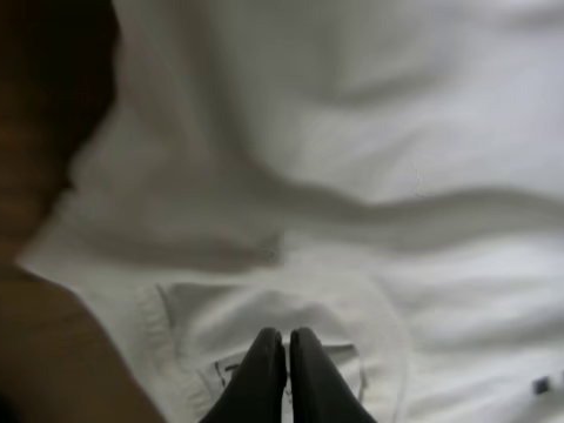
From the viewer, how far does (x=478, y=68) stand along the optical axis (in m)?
0.107

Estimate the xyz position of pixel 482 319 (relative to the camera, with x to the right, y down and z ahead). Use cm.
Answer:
(7.8, 4.2, 14.7)

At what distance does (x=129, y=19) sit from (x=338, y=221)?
7.9 cm

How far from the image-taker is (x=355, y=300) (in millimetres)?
136

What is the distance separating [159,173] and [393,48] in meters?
0.071

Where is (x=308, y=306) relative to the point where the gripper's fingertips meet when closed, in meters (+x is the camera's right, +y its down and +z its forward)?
(0.009, -0.001, 0.039)

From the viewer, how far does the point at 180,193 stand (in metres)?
0.108

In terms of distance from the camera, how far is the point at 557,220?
13.4 cm

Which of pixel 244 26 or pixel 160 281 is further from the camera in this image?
pixel 160 281

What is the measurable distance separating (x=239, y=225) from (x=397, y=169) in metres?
0.051

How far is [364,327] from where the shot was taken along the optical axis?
141 mm

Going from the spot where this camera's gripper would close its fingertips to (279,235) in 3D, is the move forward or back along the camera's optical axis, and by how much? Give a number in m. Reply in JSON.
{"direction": "forward", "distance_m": 0.024}

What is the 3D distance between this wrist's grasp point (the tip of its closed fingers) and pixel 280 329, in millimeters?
40

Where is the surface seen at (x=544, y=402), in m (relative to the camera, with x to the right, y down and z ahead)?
(0.128, 0.093, 0.182)

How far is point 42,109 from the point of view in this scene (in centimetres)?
9.6

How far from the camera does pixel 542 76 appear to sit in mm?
111

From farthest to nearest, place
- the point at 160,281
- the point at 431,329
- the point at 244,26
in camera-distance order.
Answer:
the point at 431,329 > the point at 160,281 > the point at 244,26

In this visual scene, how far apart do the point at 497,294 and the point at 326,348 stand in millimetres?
69

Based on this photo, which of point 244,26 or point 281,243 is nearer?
point 244,26

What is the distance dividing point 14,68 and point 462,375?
0.619 feet

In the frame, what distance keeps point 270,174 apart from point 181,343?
6.5cm

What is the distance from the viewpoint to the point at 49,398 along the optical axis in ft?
0.434

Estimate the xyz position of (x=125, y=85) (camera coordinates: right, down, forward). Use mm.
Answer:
(-39, -32, 96)

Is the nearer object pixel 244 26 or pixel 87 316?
pixel 244 26

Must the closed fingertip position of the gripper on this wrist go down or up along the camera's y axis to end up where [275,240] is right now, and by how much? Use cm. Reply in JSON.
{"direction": "up", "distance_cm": 2.5}

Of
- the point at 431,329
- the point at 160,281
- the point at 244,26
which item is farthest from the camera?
the point at 431,329

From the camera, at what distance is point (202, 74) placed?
3.79 inches
